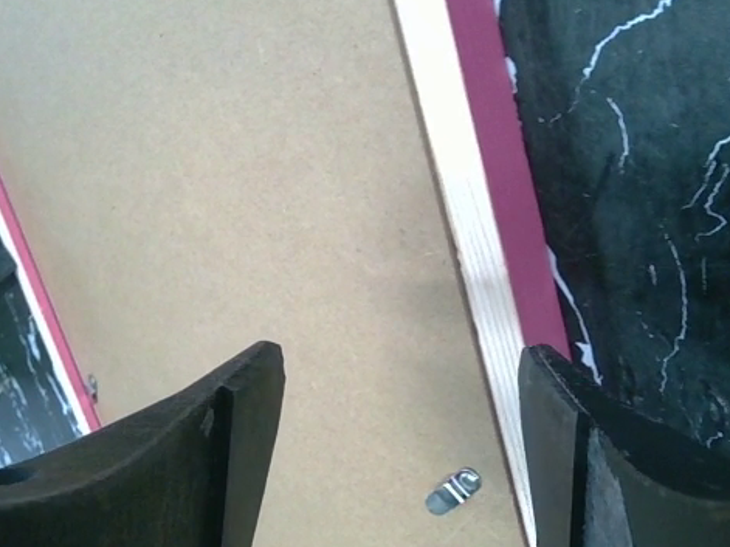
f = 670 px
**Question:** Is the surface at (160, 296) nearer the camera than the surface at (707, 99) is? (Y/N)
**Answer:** N

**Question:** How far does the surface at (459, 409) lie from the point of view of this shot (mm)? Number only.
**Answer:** 200

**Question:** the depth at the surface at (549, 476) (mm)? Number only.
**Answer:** 110

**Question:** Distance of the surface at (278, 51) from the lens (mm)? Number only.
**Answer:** 202

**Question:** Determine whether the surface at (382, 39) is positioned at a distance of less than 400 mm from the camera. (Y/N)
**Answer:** Y

